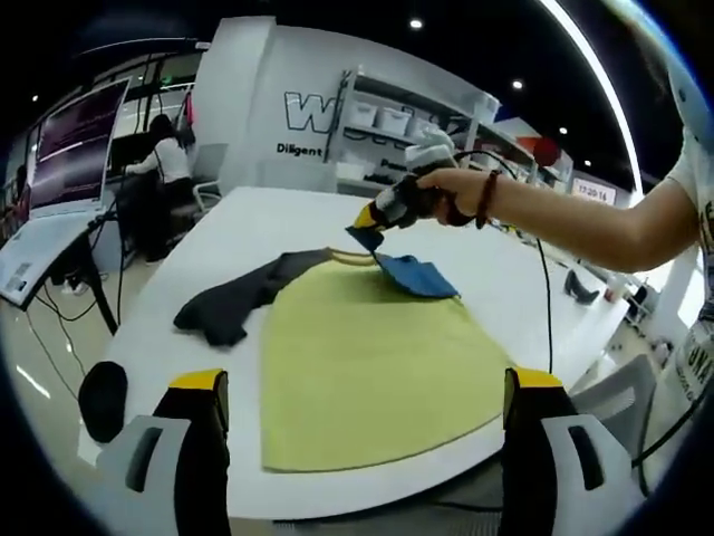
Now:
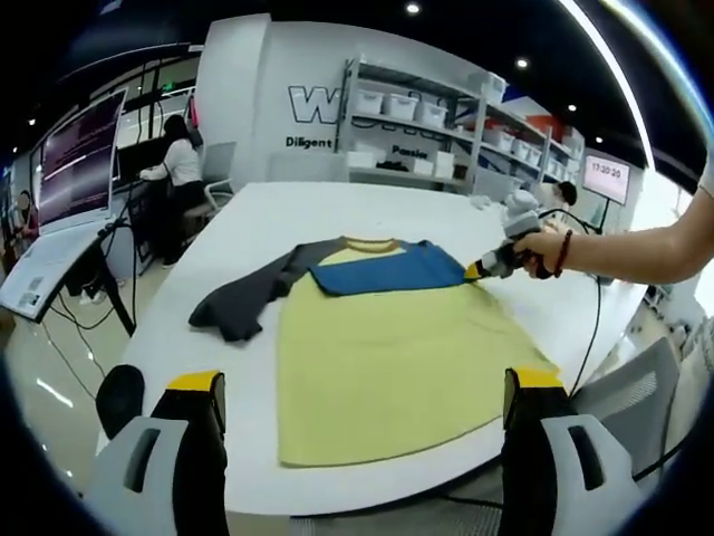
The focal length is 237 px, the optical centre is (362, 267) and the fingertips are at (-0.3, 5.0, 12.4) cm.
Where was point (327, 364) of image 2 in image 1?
[309, 372]
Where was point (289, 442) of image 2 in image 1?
[272, 448]
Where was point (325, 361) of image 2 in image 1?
[307, 368]
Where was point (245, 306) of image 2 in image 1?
[231, 311]
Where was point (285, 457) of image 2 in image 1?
[268, 462]
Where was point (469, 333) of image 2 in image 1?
[447, 347]
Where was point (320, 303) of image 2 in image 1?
[305, 311]
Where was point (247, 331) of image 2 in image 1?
[231, 335]
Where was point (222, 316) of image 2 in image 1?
[207, 319]
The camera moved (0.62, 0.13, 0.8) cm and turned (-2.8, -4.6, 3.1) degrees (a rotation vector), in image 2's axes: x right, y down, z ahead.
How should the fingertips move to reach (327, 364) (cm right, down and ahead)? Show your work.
Match in image 1: (309, 372)
Lens distortion: small
With the camera's turn undone = (309, 372) rotated by (2.8, 4.6, -3.1) degrees = (335, 359)
Parallax in x = 335 - 327 = 8 px, too small to triangulate
Depth: about 24.6 cm
Right of the camera: about -3.9 cm
Down from the camera: about 10.8 cm
From the fingertips = (right, down, depth) - fingertips = (-3.9, 10.8, 24.6) - (-0.3, 5.0, 12.4) = (-3.6, 5.8, 12.2) cm
Between the fingers? no
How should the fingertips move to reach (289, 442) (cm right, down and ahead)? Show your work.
Match in image 1: (272, 448)
Lens distortion: too large to triangulate
Depth: about 16.0 cm
Right of the camera: about -6.4 cm
Down from the camera: about 15.5 cm
From the fingertips = (right, down, depth) - fingertips = (-6.4, 15.5, 16.0) - (-0.3, 5.0, 12.4) = (-6.1, 10.5, 3.6) cm
Between the fingers? no
